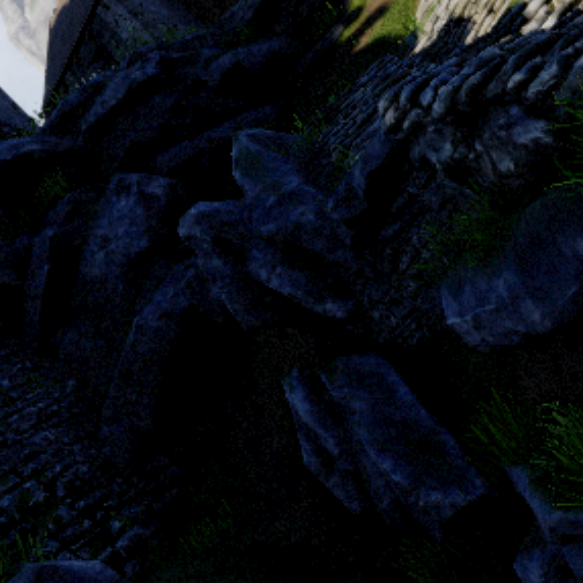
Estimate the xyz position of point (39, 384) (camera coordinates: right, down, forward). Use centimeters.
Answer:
(-534, 209, 1480)

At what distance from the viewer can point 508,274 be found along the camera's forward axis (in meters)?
6.25

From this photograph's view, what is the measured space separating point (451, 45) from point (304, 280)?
179 inches

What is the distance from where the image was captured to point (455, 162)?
747cm

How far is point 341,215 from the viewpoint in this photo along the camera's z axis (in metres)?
9.12

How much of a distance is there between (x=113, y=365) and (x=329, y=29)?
1176 centimetres

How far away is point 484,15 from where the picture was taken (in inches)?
397

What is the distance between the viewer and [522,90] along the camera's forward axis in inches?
244

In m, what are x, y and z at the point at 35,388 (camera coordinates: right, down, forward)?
(-5.46, 2.19, 14.90)

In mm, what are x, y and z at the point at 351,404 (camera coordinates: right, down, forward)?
(913, 1658, 9261)

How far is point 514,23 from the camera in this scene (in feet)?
26.9

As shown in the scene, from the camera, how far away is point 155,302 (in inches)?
581

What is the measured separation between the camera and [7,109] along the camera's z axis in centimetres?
2213

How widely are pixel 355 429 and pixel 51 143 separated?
12536 millimetres

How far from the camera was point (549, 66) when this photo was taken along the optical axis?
578 centimetres
